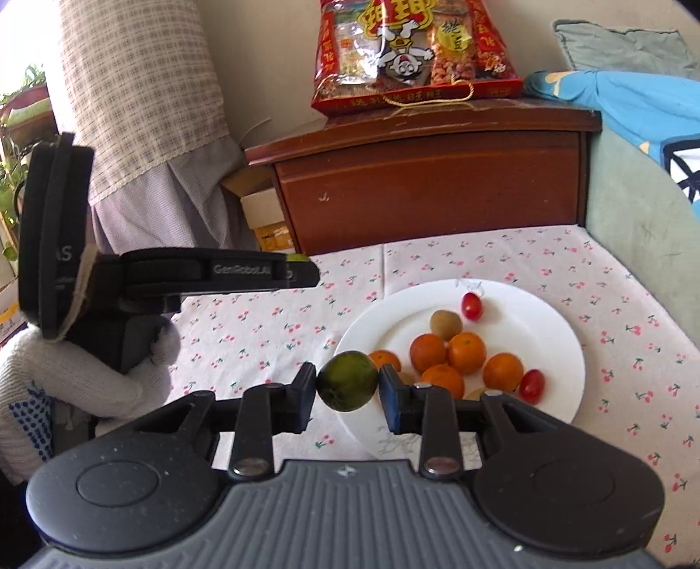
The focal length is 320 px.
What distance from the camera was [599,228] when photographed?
0.341 meters

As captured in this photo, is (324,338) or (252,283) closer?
(252,283)

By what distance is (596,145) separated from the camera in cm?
30.3

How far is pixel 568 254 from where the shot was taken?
32.9cm

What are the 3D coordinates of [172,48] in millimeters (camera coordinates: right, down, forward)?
(-350, -496, 446)

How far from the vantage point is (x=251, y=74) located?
700mm

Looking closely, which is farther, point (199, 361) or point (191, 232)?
point (191, 232)

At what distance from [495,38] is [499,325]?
0.508 m

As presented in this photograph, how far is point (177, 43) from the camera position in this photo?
454 millimetres

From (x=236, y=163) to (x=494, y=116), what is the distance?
561mm

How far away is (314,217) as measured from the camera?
470 mm

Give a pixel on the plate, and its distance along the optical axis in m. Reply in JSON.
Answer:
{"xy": [563, 350], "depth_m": 0.214}

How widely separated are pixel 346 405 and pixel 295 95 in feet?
2.726

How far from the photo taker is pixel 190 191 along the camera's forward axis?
0.553 m

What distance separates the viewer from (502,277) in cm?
32.7

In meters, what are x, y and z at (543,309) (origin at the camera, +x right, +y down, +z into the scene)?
(0.176, 0.013, 0.252)

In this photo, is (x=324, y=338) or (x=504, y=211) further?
(x=504, y=211)

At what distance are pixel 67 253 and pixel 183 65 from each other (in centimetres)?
62.9
